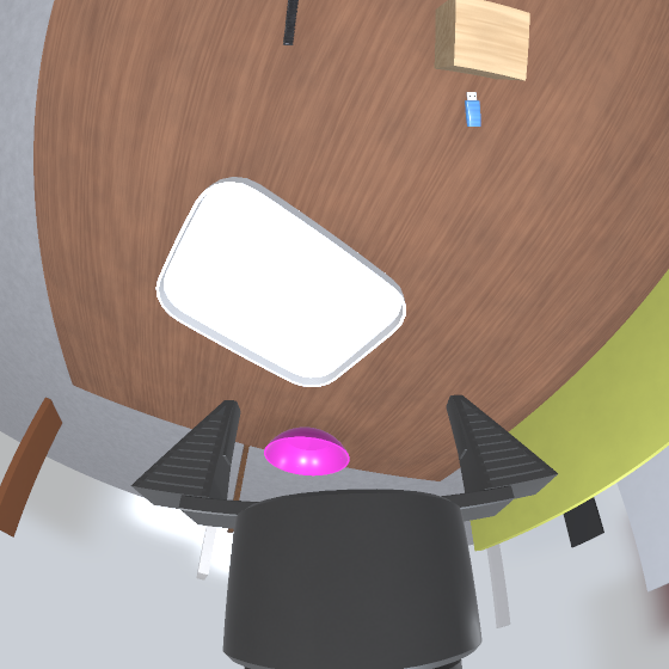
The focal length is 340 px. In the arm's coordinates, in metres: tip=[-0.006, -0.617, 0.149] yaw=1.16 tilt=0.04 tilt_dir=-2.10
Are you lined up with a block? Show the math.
Block: at (482, 40)
Where the gripper would land: (345, 229)
Error right in the picture ≈ 0.085 m
Error up in the picture ≈ 0.163 m
Picture right, in the arm's axes = (cos(yaw), sin(yaw)) = (cos(1.16), sin(1.16)) = (0.399, 0.917)
Picture up, in the arm's axes = (-sin(yaw), cos(yaw)) = (-0.917, 0.399)
Move = error right * picture right + error up * picture up = 0.085 * (0.399, 0.917) + 0.163 * (-0.917, 0.399) = (-0.116, 0.143) m
Target = tip + move = (-0.006, -0.617) + (-0.116, 0.143) = (-0.122, -0.474) m
Length of the move = sqrt((-0.116)^2 + 0.143^2) = 0.184 m
Lined up (within 0.02 m)? 0.184 >= 0.02, so no
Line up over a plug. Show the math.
Plug: at (472, 110)
Where the gripper would land: (345, 229)
Error right in the picture ≈ 0.098 m
Error up in the picture ≈ 0.113 m
Picture right, in the arm's axes = (cos(yaw), sin(yaw)) = (cos(1.16), sin(1.16)) = (0.399, 0.917)
Picture up, in the arm's axes = (-sin(yaw), cos(yaw)) = (-0.917, 0.399)
Move = error right * picture right + error up * picture up = 0.098 * (0.399, 0.917) + 0.113 * (-0.917, 0.399) = (-0.065, 0.135) m
Target = tip + move = (-0.006, -0.617) + (-0.065, 0.135) = (-0.071, -0.482) m
Length of the move = sqrt((-0.065)^2 + 0.135^2) = 0.150 m
Lined up already (within 0.02 m)? 0.150 >= 0.02, so no
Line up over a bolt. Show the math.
Bolt: at (290, 22)
Where the gripper would land: (345, 229)
Error right in the picture ≈ -0.036 m
Error up in the picture ≈ 0.176 m
Picture right, in the arm's axes = (cos(yaw), sin(yaw)) = (cos(1.16), sin(1.16)) = (0.399, 0.917)
Picture up, in the arm's axes = (-sin(yaw), cos(yaw)) = (-0.917, 0.399)
Move = error right * picture right + error up * picture up = -0.036 * (0.399, 0.917) + 0.176 * (-0.917, 0.399) = (-0.176, 0.037) m
Target = tip + move = (-0.006, -0.617) + (-0.176, 0.037) = (-0.182, -0.580) m
Length of the move = sqrt((-0.176)^2 + 0.037^2) = 0.180 m
Lined up already (within 0.02 m)? 0.180 >= 0.02, so no
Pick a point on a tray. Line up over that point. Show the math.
Tray: at (276, 286)
Where the gripper would land: (345, 229)
Error right in the picture ≈ -0.068 m
Error up in the picture ≈ -0.058 m
Picture right, in the arm's axes = (cos(yaw), sin(yaw)) = (cos(1.16), sin(1.16)) = (0.399, 0.917)
Picture up, in the arm's axes = (-sin(yaw), cos(yaw)) = (-0.917, 0.399)
Move = error right * picture right + error up * picture up = -0.068 * (0.399, 0.917) + (-0.058) * (-0.917, 0.399) = (0.026, -0.085) m
Target = tip + move = (-0.006, -0.617) + (0.026, -0.085) = (0.020, -0.702) m
Length of the move = sqrt(0.026^2 + (-0.085)^2) = 0.089 m
Lined up already (within 0.02 m)? 0.089 >= 0.02, so no
